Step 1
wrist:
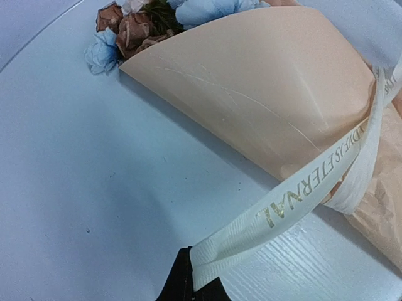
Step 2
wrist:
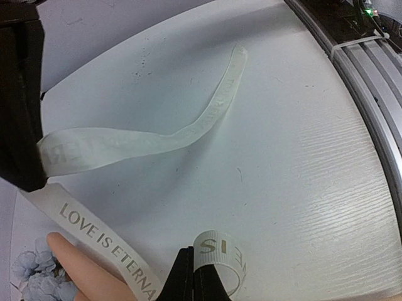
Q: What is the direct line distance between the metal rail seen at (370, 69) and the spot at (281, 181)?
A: About 18.0 centimetres
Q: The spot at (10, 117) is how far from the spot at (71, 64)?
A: About 60.5 centimetres
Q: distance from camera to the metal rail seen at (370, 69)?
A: About 18.5 centimetres
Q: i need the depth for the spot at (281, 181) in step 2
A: About 19.6 centimetres
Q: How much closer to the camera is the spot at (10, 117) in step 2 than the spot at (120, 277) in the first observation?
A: 11.8 centimetres
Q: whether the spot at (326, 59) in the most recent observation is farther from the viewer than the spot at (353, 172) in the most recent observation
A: Yes
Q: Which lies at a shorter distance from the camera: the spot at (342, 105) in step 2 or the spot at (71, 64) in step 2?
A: The spot at (342, 105) in step 2
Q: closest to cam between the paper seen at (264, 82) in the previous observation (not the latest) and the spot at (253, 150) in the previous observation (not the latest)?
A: The paper seen at (264, 82) in the previous observation (not the latest)
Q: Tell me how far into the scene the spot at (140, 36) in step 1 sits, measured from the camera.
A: About 19.4 centimetres
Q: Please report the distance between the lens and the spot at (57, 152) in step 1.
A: About 22.3 centimetres
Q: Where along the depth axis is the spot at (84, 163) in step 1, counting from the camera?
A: About 21.5 centimetres
